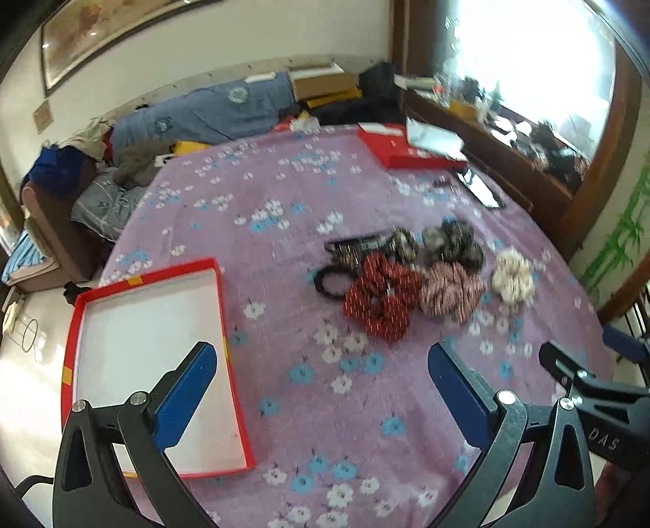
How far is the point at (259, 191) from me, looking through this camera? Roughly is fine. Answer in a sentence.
From the lens, the point at (259, 191) is about 463 millimeters away.
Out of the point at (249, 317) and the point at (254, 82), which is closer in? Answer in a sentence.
Looking at the point at (249, 317) and the point at (254, 82), what sits nearer the lens is the point at (249, 317).
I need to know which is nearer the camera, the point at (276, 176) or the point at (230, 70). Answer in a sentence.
Between the point at (276, 176) and the point at (230, 70), the one closer to the camera is the point at (276, 176).
